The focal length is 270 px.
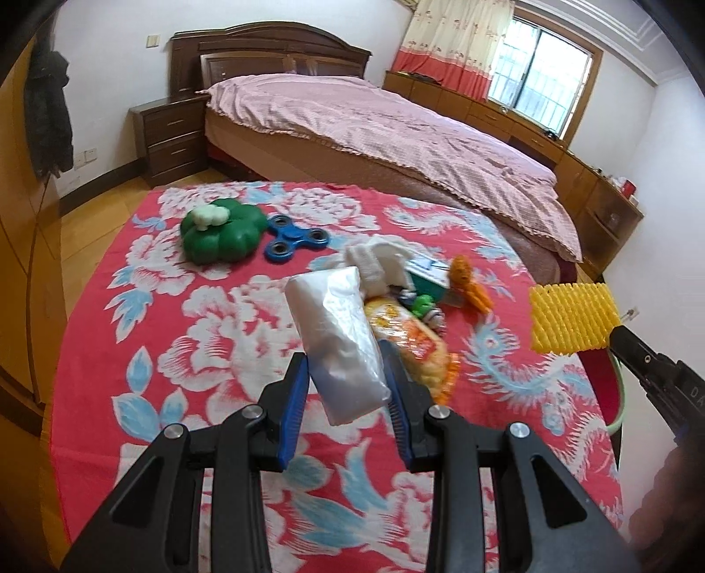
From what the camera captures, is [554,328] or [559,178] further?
[559,178]

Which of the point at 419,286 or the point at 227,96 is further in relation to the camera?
the point at 227,96

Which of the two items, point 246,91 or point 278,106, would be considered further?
point 246,91

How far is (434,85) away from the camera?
7.731ft

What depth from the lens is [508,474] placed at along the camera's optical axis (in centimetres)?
5.4

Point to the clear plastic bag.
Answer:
(337, 335)

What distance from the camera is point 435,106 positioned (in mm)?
2483

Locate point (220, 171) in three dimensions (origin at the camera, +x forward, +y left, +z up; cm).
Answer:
(140.9, 79.4, 73.9)

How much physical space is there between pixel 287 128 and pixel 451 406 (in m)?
1.123

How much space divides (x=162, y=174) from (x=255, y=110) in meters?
0.696

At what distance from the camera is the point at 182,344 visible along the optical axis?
0.577 ft

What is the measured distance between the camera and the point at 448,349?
0.224 m

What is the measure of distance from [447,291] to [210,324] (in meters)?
0.232

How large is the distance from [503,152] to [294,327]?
5.872 feet

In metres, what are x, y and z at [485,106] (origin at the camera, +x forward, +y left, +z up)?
(2.169, -1.484, 2.029)

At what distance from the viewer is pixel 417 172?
0.767 metres

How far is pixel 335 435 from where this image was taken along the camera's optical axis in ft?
0.525

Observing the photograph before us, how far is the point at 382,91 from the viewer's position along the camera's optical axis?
1.953 metres
